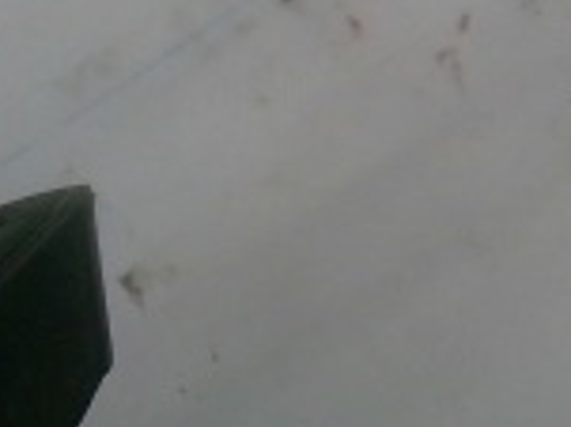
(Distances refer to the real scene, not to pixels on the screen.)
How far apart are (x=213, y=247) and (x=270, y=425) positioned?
4.3cm

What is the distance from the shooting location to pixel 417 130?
0.626 ft

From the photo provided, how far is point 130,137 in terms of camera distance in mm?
197

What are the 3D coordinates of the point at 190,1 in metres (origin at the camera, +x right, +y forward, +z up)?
(-0.022, 0.195, 0.050)

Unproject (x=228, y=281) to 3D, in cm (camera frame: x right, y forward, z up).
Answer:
(-1.3, 19.6, -1.6)

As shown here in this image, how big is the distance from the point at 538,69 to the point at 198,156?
0.083m

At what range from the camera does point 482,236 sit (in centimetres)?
19.0

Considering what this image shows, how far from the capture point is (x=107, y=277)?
198 mm

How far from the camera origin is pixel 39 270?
0.278ft

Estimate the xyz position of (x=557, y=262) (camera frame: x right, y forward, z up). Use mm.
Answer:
(64, 189, -12)

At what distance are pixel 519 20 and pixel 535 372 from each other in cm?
8.3

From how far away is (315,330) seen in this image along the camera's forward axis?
0.637 ft

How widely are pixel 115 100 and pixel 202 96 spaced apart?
0.020m

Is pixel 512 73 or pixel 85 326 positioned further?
pixel 512 73

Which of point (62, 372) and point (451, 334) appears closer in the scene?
point (62, 372)

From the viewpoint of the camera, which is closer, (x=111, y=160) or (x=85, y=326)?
(x=85, y=326)

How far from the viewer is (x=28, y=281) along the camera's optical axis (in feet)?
0.271

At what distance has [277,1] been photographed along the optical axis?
193 millimetres

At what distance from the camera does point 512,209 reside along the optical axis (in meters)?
0.189

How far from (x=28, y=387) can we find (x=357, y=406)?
0.400ft

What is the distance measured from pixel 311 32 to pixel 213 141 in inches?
1.36
